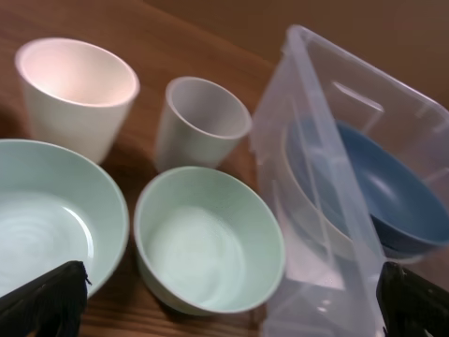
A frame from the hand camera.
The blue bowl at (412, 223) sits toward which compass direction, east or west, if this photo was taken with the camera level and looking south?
west
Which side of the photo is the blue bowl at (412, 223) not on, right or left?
left
